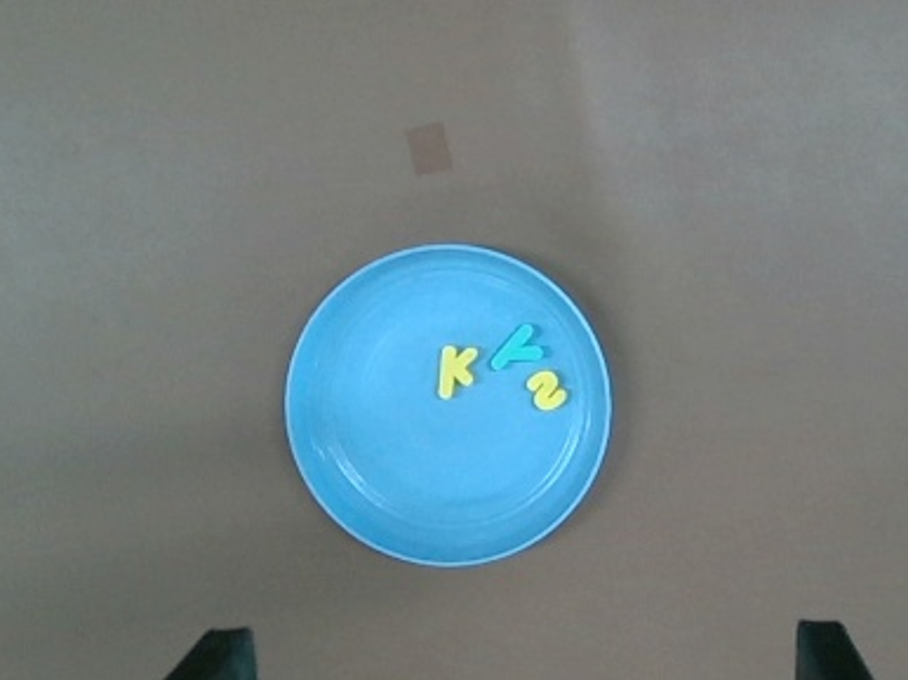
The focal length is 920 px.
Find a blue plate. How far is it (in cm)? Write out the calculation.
Pixel: (457, 476)
Endpoints: (334, 291), (562, 519)
Span in the image = √((562 − 334)² + (519 − 291)²) = 322 px
Real span ≈ 19.7 cm
Distance = focal length × real span / span in the image = 920 × 19.7 / 322 = 56.3 cm
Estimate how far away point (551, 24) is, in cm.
56.7
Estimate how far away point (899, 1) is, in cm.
57.3
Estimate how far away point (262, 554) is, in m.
0.580
